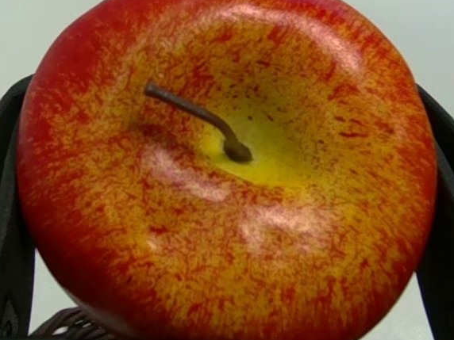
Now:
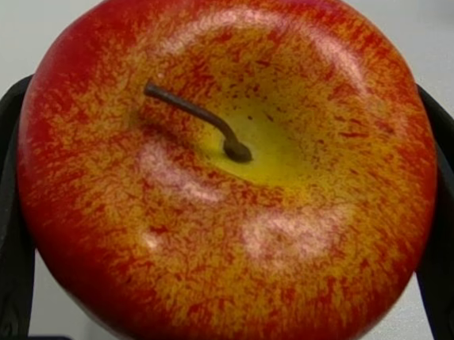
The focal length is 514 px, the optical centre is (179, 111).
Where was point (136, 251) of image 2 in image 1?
moved
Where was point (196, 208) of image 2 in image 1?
moved
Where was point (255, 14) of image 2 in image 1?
moved
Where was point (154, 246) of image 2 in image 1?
moved
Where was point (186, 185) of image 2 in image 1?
moved
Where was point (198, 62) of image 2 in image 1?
moved
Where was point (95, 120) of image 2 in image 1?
moved
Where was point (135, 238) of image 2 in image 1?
moved
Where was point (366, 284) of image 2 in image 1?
on the gripper
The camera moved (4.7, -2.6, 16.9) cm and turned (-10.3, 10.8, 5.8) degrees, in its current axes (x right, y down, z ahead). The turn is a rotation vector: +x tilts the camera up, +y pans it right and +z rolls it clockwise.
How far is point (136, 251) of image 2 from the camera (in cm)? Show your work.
Same point in image 1: it moved, so can't triangulate
Estimated depth ≈ 7.1 cm
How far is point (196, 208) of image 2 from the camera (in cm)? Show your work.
Same point in image 1: it moved, so can't triangulate
Estimated depth ≈ 7.3 cm
